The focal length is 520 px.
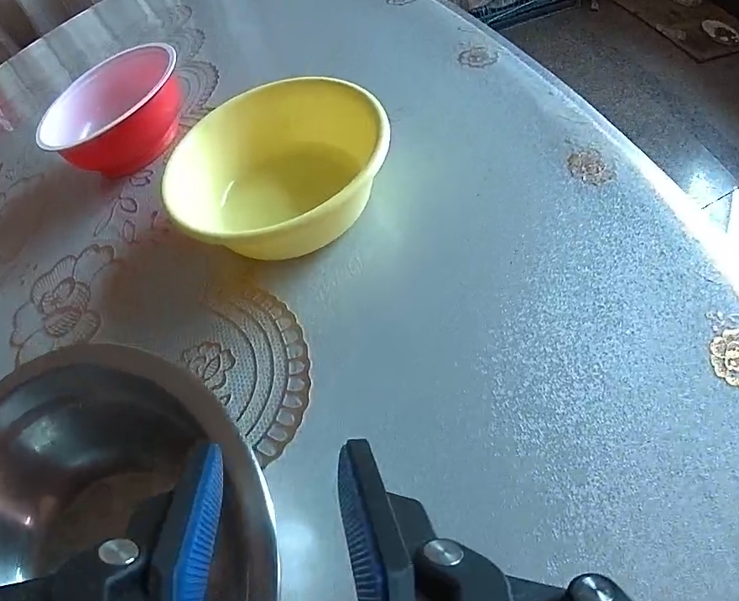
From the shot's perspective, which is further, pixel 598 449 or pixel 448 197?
pixel 448 197

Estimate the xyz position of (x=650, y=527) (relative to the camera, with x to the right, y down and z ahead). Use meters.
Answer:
(0.108, 0.081, 0.158)

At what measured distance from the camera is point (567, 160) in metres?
0.255

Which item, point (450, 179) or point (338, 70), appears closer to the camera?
point (450, 179)

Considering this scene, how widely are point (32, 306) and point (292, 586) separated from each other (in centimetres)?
24.0

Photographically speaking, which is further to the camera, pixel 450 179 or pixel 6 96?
pixel 6 96

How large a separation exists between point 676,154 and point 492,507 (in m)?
1.483

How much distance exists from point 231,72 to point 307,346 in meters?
0.261

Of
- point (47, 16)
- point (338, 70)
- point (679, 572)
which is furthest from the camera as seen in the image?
point (47, 16)

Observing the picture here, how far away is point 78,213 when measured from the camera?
1.046 feet

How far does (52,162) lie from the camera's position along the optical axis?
1.214 ft

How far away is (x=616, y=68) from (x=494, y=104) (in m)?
1.601

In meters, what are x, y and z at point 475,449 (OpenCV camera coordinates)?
(0.042, 0.056, 0.189)

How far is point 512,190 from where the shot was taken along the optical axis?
0.251 meters

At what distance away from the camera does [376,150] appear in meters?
0.222

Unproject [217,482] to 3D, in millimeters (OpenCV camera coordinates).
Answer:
(-32, 40, 104)

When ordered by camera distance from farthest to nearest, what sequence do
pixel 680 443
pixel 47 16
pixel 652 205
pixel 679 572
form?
pixel 47 16, pixel 652 205, pixel 680 443, pixel 679 572

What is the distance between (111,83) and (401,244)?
0.884ft

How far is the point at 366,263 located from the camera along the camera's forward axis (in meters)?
0.245

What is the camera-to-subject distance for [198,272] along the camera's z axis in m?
0.262

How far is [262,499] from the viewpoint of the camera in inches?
5.50

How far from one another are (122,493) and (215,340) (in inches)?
3.35

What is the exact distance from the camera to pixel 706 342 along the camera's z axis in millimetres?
190
